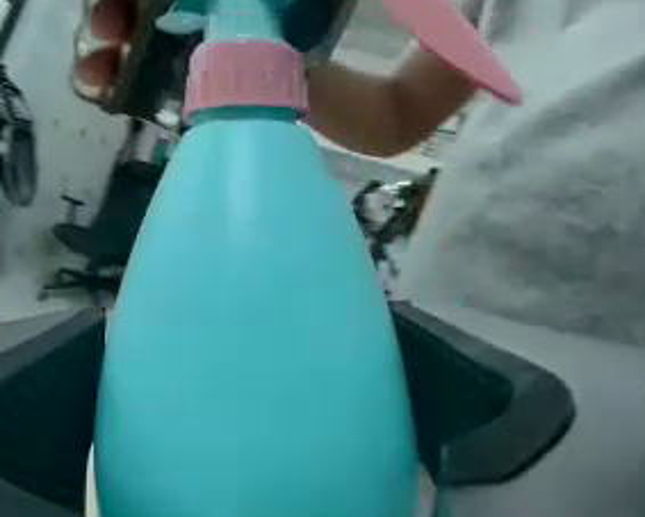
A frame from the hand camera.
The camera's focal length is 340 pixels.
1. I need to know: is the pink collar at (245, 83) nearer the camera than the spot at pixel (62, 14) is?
yes
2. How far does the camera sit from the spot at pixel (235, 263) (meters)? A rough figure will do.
roughly 0.06 m
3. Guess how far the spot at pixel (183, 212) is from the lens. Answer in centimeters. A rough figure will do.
roughly 7 cm
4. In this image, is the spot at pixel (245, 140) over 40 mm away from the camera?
yes
